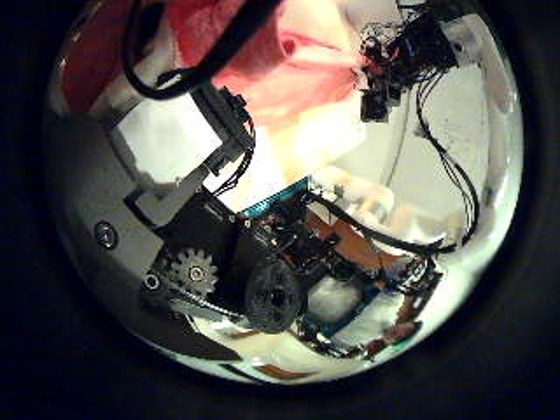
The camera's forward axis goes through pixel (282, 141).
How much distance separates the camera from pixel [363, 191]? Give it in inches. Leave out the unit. 15
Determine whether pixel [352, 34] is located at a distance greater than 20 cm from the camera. yes
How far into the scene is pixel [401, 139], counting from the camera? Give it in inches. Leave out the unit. 32
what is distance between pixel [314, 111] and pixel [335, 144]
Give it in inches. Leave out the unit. 8
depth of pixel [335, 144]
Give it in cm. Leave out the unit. 50
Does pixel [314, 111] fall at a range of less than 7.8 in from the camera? no
